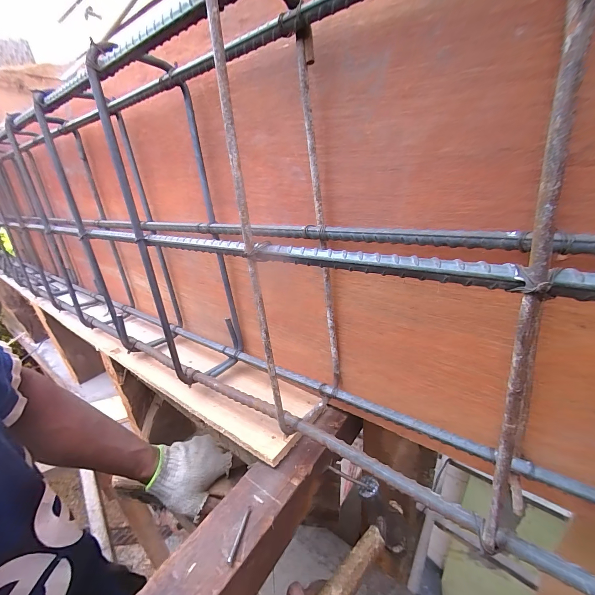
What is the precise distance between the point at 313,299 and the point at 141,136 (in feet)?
1.11

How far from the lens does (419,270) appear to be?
0.14m

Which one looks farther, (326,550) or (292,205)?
(326,550)

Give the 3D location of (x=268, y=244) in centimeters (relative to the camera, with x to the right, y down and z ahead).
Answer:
(-2.0, -3.8, 20.0)

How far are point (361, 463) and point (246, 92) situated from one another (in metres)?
0.35

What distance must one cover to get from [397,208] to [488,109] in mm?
78

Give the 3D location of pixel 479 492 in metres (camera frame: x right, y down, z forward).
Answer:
(0.860, 0.920, 1.327)

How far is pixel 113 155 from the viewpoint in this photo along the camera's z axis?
259 millimetres

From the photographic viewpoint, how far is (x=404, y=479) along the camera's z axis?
211 millimetres

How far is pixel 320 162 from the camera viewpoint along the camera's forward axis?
25.0 cm

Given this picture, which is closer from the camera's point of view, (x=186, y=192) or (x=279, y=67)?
(x=279, y=67)

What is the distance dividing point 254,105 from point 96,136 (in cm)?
37.1

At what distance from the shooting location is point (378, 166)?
22.2 centimetres

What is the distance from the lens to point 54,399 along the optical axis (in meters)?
0.36

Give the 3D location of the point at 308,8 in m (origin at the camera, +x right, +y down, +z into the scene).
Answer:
(0.007, -0.188, 0.184)

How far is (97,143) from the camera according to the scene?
477mm

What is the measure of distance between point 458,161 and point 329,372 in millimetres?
237

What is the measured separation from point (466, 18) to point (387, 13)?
0.174 feet

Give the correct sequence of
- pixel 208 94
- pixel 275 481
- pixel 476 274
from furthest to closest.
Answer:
1. pixel 208 94
2. pixel 275 481
3. pixel 476 274

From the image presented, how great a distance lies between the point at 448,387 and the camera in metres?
0.25

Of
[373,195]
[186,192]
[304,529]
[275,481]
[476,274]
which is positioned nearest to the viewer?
[476,274]

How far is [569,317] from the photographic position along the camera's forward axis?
0.599 ft

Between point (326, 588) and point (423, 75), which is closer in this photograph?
point (423, 75)
